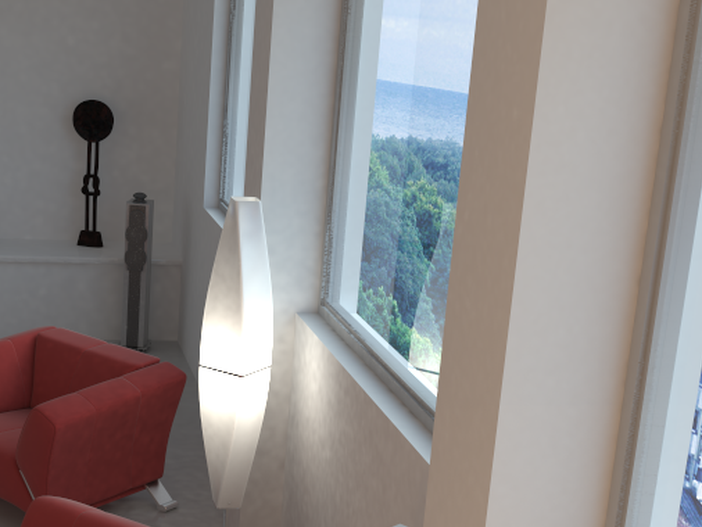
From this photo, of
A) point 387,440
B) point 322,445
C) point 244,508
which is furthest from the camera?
point 244,508

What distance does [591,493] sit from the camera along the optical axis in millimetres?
2990

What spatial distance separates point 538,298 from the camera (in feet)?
9.32

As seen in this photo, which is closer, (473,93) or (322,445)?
(473,93)

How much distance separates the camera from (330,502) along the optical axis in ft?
16.4

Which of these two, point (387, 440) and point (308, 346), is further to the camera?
point (308, 346)

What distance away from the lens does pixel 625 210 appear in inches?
112

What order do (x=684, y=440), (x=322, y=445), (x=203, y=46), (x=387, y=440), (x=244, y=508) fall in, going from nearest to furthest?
(x=684, y=440) → (x=387, y=440) → (x=322, y=445) → (x=244, y=508) → (x=203, y=46)

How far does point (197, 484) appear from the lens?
21.7ft

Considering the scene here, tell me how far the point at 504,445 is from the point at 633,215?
0.60 meters

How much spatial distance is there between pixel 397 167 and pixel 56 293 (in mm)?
4995

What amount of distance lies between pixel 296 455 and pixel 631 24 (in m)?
3.28

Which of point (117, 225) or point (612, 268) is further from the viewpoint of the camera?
point (117, 225)

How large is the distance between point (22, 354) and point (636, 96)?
4.54m

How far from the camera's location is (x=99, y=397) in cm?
583

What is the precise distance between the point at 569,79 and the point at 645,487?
95 centimetres

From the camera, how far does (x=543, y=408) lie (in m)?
2.91

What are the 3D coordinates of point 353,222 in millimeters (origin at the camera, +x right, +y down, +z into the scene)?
(6, -173, 5255)

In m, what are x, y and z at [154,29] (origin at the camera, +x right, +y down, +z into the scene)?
(-1.51, -1.80, 9.42)

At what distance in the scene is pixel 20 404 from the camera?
649 cm

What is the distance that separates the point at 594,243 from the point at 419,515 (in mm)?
1451

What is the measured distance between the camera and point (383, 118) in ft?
16.0

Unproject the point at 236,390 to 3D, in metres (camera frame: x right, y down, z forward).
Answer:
(-0.48, 0.53, 5.14)
